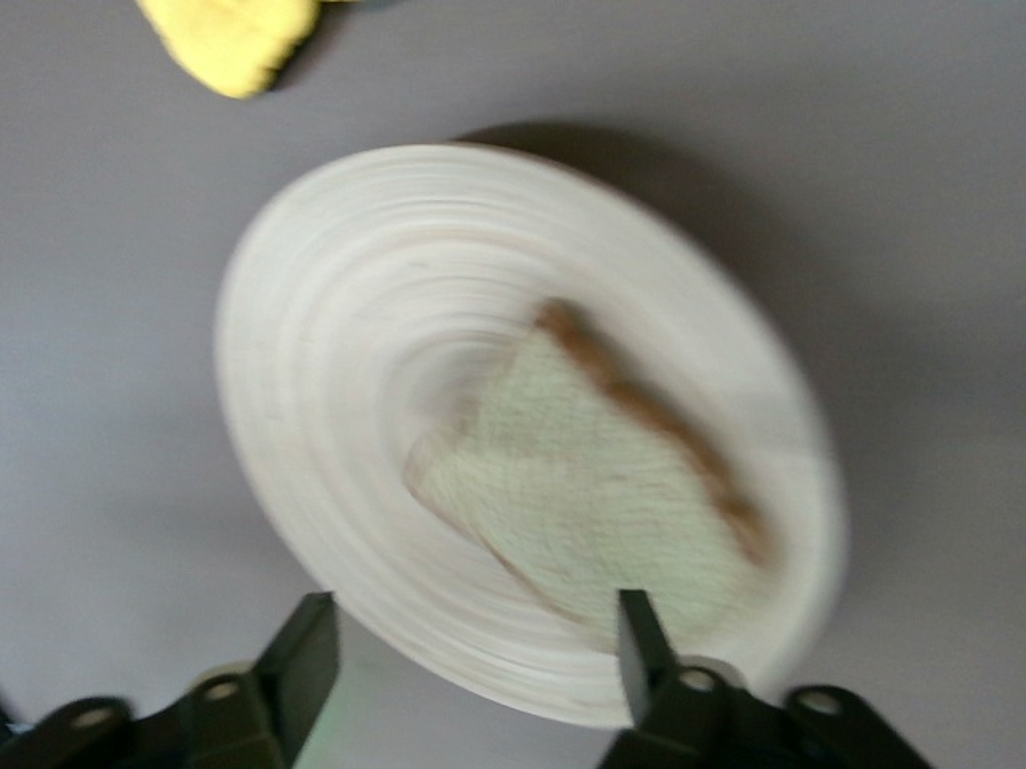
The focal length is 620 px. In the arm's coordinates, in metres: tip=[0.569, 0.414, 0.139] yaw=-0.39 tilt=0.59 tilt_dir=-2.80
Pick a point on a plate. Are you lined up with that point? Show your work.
Plate: at (387, 279)
Spot straight below the gripper: (607, 420)
Gap right in the image ≈ -0.107 m
Gap up in the image ≈ 0.042 m
Image right, in the arm's axes = (cos(yaw), sin(yaw)) = (cos(-0.39), sin(-0.39)) = (0.925, -0.380)
Image up, in the arm's axes = (-sin(yaw), cos(yaw)) = (0.380, 0.925)
Move = gap right * image right + gap up * image up = -0.107 * (0.925, -0.380) + 0.042 * (0.380, 0.925) = (-0.083, 0.080) m
New position = tip + move = (0.569, 0.414) + (-0.083, 0.080) = (0.486, 0.494) m
Length of the move = sqrt((-0.083)^2 + 0.080^2) = 0.115 m
Lined up (within 0.02 m)? 0.115 >= 0.02, so no
